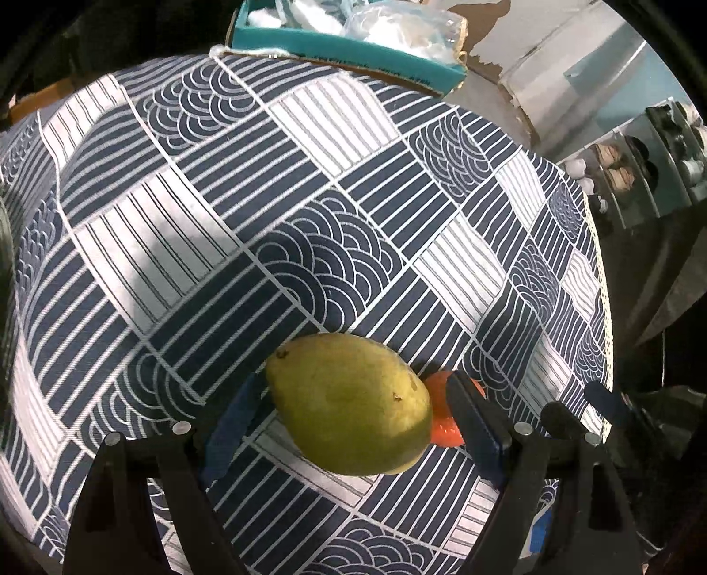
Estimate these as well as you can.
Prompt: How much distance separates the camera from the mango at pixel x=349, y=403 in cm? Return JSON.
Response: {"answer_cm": 8.8}

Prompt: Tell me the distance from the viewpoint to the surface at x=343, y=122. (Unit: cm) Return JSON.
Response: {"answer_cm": 16.6}

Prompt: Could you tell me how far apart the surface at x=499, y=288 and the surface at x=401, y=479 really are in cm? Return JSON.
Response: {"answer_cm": 16.7}

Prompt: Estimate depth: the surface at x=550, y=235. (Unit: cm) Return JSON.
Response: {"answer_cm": 25.2}

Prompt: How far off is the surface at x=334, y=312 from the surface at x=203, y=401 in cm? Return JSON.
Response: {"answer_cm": 8.8}

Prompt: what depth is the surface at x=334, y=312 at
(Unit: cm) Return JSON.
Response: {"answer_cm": 15.4}

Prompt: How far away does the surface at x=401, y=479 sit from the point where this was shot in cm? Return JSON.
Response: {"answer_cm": 14.1}

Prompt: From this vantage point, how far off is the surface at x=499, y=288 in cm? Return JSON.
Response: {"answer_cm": 20.5}

